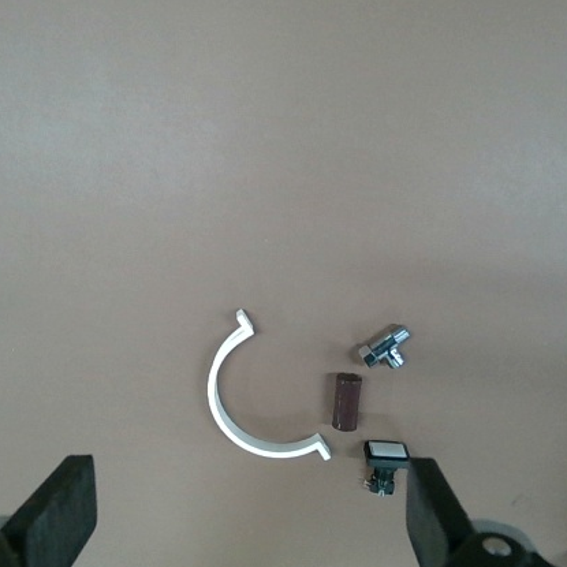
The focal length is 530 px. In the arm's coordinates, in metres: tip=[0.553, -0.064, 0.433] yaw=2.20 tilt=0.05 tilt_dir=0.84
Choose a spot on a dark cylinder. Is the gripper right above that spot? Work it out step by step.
Dark cylinder: at (349, 384)
Going straight down, the gripper lands at: (271, 291)
Gap right in the picture: about 0.084 m
Gap up in the picture: about -0.104 m
Picture right, in the arm's axes = (cos(yaw), sin(yaw)) = (cos(2.20), sin(2.20)) = (-0.589, 0.808)
Picture up, in the arm's axes = (-sin(yaw), cos(yaw)) = (-0.808, -0.589)
Move = gap right * picture right + gap up * picture up = 0.084 * (-0.589, 0.808) + (-0.104) * (-0.808, -0.589) = (0.035, 0.129) m
New position = tip + move = (0.553, -0.064) + (0.035, 0.129) = (0.588, 0.065) m
Distance to move = sqrt(0.035^2 + 0.129^2) = 0.134 m
Lined up (within 0.02 m)? 0.134 >= 0.02, so no
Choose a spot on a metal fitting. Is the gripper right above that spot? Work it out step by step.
Metal fitting: at (384, 349)
Going straight down, the gripper lands at: (271, 291)
Gap right in the picture: about 0.124 m
Gap up in the picture: about -0.066 m
Picture right, in the arm's axes = (cos(yaw), sin(yaw)) = (cos(2.20), sin(2.20)) = (-0.589, 0.808)
Picture up, in the arm's axes = (-sin(yaw), cos(yaw)) = (-0.808, -0.589)
Move = gap right * picture right + gap up * picture up = 0.124 * (-0.589, 0.808) + (-0.066) * (-0.808, -0.589) = (-0.020, 0.139) m
New position = tip + move = (0.553, -0.064) + (-0.020, 0.139) = (0.533, 0.075) m
Distance to move = sqrt((-0.020)^2 + 0.139^2) = 0.140 m
Lined up (within 0.02 m)? 0.140 >= 0.02, so no
